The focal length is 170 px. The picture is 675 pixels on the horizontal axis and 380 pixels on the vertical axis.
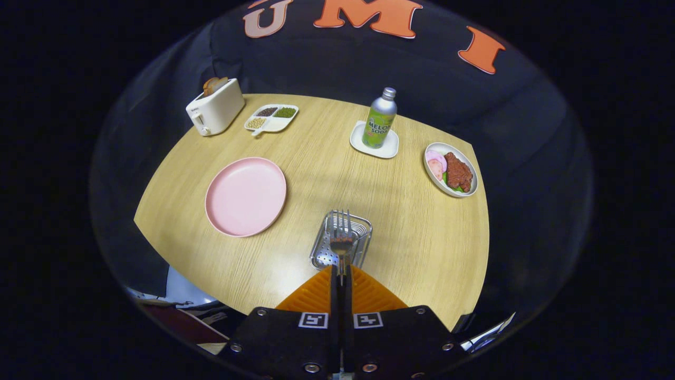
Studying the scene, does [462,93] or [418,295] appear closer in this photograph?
[418,295]

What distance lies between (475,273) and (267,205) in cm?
54.2

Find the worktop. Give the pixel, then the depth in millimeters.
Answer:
(316, 158), 413 millimeters

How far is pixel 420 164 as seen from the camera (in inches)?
17.17

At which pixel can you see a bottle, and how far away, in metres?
(379, 119), 0.336 metres

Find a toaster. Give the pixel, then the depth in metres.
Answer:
(215, 107), 0.336 metres

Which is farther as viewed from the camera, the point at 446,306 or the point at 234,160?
the point at 234,160

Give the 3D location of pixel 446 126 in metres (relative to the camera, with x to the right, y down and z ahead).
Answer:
(0.441, -0.339, 0.574)

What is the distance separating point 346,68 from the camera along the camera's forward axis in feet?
1.522

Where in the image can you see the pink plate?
(246, 196)

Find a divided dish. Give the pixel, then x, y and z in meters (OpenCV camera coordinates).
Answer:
(271,117), at (-0.219, -0.283, 0.454)

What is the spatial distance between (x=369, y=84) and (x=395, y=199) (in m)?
0.504

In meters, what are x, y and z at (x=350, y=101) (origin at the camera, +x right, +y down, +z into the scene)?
(0.036, -0.453, 0.609)

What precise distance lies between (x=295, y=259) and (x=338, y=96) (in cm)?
68.5

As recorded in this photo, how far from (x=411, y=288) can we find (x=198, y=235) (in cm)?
49.0

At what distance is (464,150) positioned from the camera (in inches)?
19.72

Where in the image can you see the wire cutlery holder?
(324, 256)

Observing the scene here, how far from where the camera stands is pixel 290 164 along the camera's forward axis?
1.309 ft

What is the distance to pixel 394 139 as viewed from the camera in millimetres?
464

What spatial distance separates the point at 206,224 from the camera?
30.6 cm

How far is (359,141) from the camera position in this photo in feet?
1.470

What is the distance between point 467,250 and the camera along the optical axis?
32.9 cm
